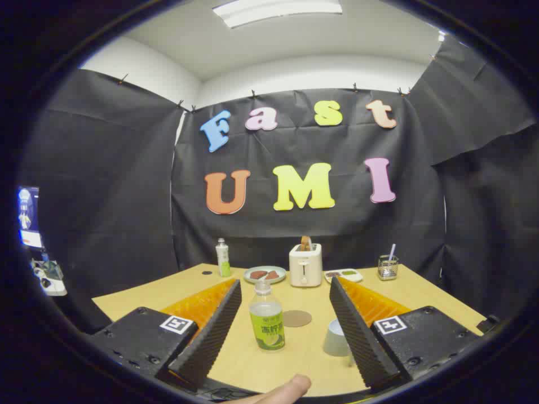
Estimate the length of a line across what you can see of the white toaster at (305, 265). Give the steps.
True span ~ 12.7 cm
Edge pixels: (289, 265), (322, 265)
Span in the image = 322 - 289 = 33 px
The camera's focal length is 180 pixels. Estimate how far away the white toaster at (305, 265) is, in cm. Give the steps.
Depth = focal length * true span / span in the image = 180 * 12.7 / 33 = 69.3 cm
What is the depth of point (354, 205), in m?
0.946
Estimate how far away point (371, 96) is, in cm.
101.0
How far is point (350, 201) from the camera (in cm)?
95.2
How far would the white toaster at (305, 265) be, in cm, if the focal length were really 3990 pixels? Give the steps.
Depth = focal length * true span / span in the image = 3990 * 12.7 / 33 = 1535.5 cm
